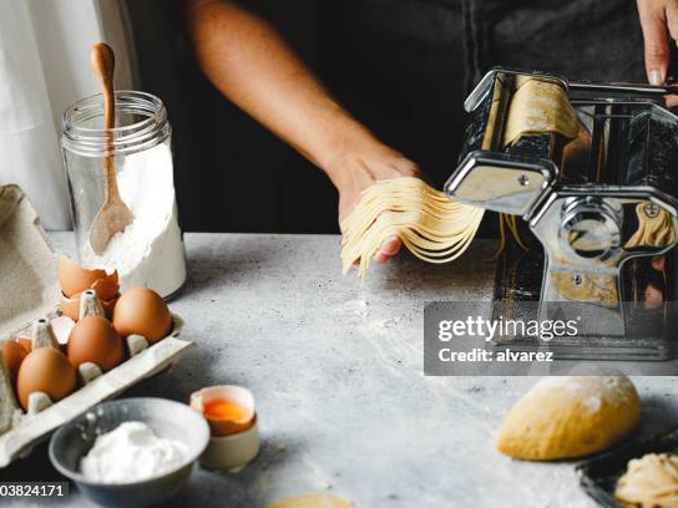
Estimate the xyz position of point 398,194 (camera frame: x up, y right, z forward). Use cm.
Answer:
(8, 8, 126)

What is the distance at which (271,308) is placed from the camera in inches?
49.2

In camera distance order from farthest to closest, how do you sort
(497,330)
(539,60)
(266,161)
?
(266,161), (539,60), (497,330)

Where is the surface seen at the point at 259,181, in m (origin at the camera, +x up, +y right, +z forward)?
(0.16, -0.18, 2.06)

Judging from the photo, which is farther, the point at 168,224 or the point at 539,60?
the point at 539,60

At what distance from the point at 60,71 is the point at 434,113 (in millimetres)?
689

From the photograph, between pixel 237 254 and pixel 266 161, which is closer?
pixel 237 254

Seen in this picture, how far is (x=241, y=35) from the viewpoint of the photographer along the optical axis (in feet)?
5.23

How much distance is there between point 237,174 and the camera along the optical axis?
2.03 metres

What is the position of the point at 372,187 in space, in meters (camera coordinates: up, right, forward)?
(0.10, 0.05, 1.31)

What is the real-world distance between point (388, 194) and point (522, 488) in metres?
0.48

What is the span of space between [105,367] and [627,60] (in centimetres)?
108

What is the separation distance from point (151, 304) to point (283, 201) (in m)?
1.02

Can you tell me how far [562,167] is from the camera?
115cm

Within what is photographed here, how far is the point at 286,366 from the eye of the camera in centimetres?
114

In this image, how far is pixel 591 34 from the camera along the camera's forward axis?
1606 mm

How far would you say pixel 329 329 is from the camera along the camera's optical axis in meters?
1.20

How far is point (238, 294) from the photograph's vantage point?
1.29 metres

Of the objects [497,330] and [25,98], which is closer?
[497,330]

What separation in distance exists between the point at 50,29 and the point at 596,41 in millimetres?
917

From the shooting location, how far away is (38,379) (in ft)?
3.23

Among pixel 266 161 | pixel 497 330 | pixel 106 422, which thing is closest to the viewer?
pixel 106 422

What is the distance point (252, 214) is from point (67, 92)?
68 centimetres
